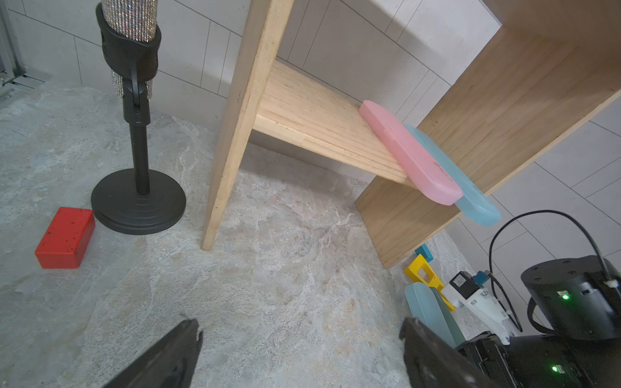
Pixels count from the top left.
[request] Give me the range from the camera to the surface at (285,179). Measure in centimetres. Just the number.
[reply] 49.5
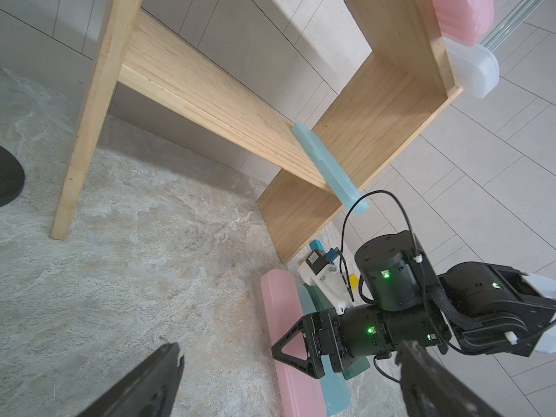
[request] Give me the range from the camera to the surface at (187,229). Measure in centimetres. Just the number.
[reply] 40.3
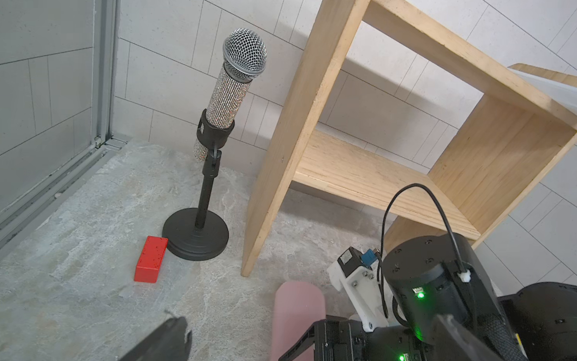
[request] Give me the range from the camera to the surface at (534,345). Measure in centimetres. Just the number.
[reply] 17.4
